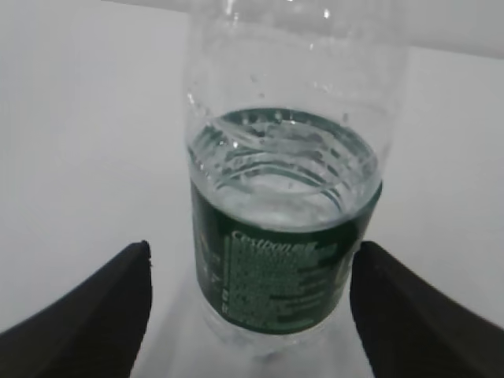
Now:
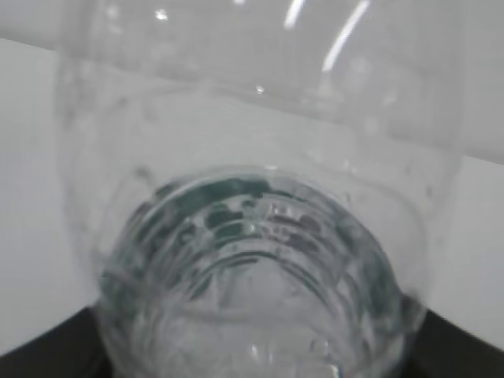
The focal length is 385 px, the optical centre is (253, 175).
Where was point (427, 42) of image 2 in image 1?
out of view
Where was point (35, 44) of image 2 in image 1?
out of view
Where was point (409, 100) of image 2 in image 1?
out of view
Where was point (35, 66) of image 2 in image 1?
out of view
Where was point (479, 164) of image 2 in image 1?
[455, 57]
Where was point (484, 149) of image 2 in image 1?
[460, 43]
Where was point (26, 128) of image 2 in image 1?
out of view
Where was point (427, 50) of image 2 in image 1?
out of view
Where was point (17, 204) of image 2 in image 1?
out of view
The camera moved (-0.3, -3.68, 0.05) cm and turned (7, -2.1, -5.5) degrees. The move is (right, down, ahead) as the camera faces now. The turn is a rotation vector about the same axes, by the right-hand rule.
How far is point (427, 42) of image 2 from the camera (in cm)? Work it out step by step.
Same point in image 1: out of view, so can't triangulate
Estimated depth ~ 35.0 cm
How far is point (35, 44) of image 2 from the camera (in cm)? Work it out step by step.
Same point in image 1: out of view, so can't triangulate
Estimated depth ~ 50.3 cm
